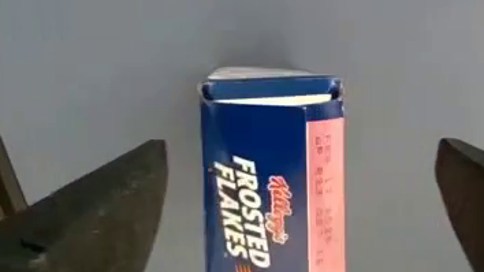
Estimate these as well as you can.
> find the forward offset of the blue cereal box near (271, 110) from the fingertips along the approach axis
Estimated 2.2 cm.
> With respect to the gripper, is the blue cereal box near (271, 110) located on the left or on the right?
Left, no doubt.
